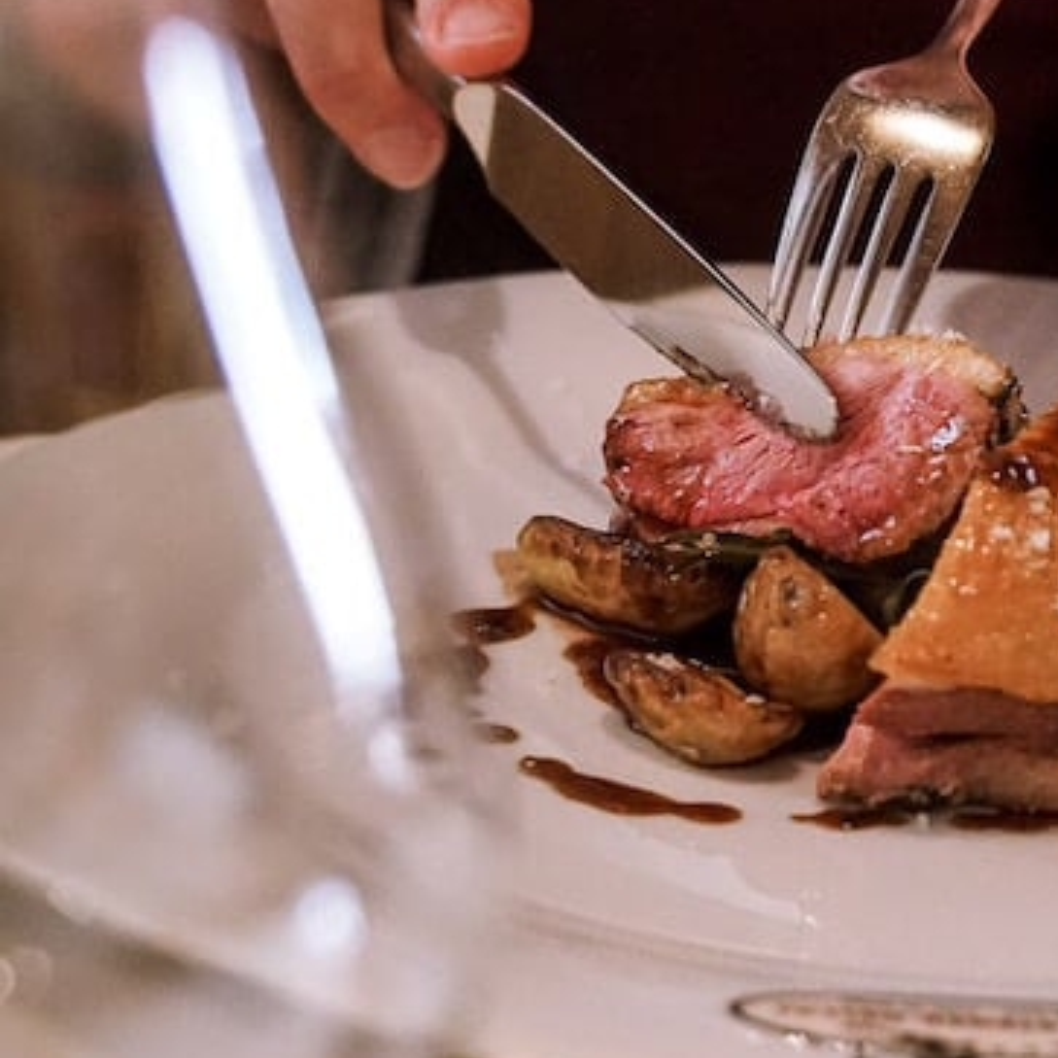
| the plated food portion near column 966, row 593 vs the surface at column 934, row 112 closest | The plated food portion near column 966, row 593. |
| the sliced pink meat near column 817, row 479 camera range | 66.1cm. |
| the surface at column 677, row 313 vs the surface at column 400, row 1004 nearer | The surface at column 400, row 1004. |
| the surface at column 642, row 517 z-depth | 66.9cm. |
